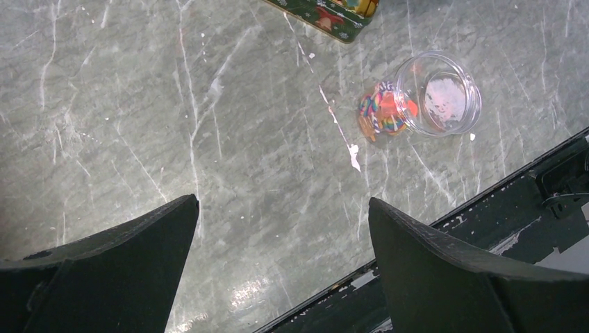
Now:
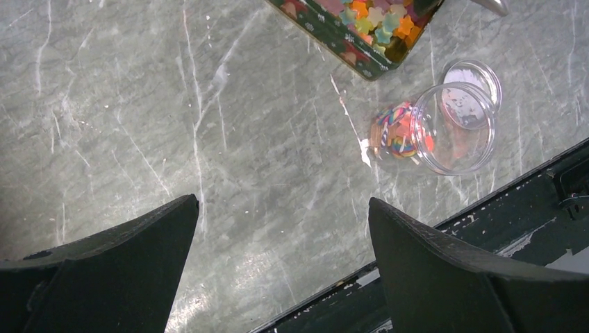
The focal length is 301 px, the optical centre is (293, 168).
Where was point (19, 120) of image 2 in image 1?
[23, 133]
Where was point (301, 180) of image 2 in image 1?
[294, 185]
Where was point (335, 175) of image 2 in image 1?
[327, 180]
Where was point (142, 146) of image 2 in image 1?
[140, 155]
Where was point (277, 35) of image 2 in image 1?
[268, 50]
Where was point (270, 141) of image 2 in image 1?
[263, 149]
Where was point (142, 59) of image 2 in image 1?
[141, 74]
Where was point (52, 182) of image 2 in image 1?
[53, 192]
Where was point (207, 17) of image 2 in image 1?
[202, 35]
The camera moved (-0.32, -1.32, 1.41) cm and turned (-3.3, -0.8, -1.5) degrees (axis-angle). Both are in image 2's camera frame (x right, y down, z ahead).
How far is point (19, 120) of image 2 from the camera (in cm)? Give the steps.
In image 1: (23, 133)
Lens distortion: small
Corrected for the turn = (23, 133) rotated by (3.3, 0.8, 1.5) degrees = (29, 109)
Parallax in y = 109 - 120 = -11 px
Pixels from centre = 109 - 168 = -59 px
Depth = (focal length * move down - pixels from centre * move ahead) / parallax = (301 * (-1.32) - (-59) * 1.41) / (-11) = (-397.32 - (-83.19)) / (-11) = -314.13 / (-11) = 28.6 cm
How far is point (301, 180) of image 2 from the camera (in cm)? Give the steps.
In image 1: (294, 185)
Lens distortion: small
Corrected for the turn = (294, 185) rotated by (3.3, 0.8, 1.5) degrees = (298, 168)
Parallax in y = 168 - 180 = -12 px
Pixels from centre = 168 - 168 = 0 px
Depth = (focal length * move down - pixels from centre * move ahead) / parallax = (301 * (-1.32) - 0 * 1.41) / (-12) = (-397.32 - 0) / (-12) = -397.32 / (-12) = 33.1 cm
